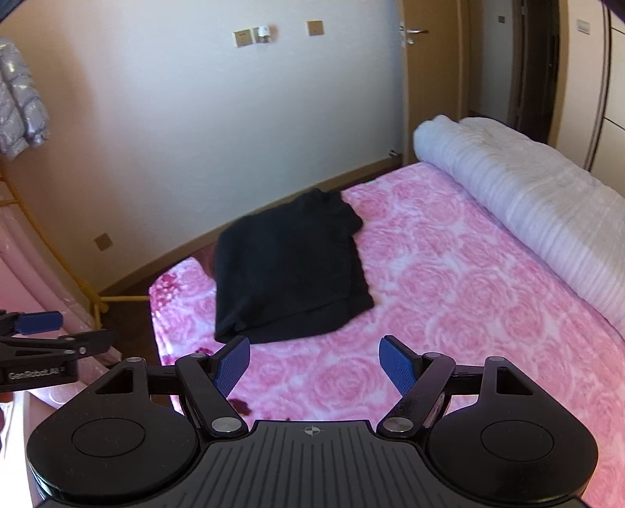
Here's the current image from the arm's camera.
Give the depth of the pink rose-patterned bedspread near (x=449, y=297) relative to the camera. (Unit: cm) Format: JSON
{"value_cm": 52.4}
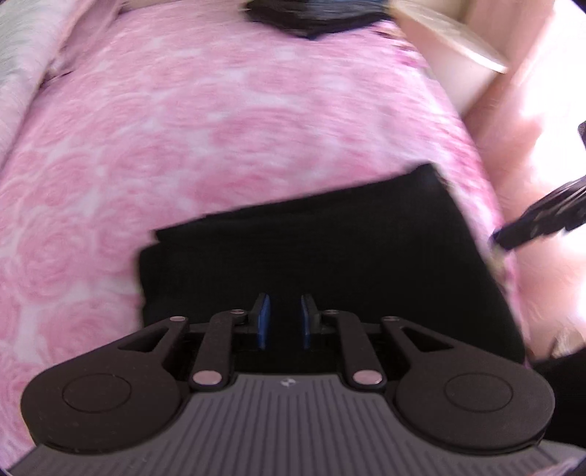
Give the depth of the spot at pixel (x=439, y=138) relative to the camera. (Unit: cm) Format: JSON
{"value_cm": 35.7}
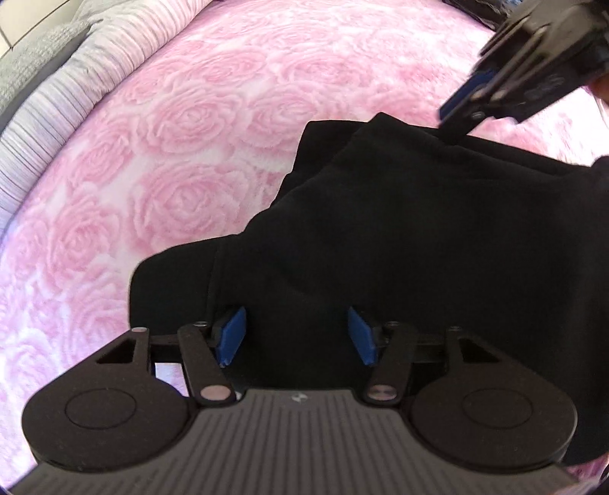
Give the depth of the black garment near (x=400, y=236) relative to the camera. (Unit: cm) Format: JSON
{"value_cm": 17.2}
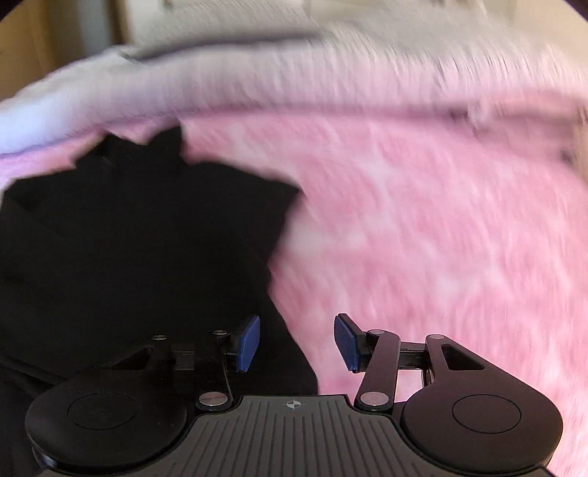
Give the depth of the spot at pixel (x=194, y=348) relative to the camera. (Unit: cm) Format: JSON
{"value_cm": 8.2}
